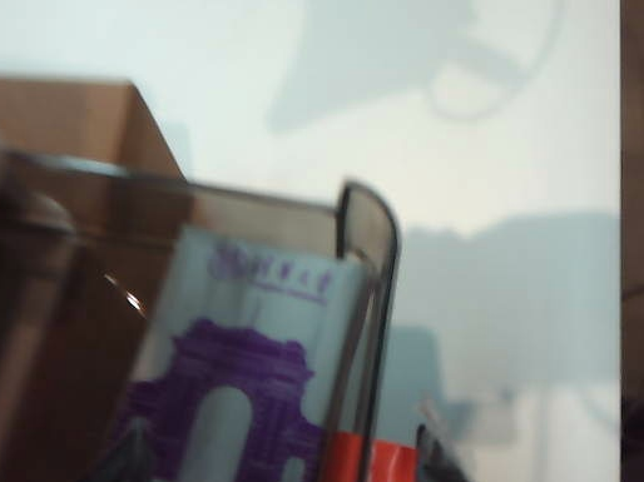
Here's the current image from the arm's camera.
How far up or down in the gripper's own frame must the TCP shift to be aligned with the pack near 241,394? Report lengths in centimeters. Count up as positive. -2.1
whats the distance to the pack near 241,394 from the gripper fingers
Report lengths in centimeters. 4.1
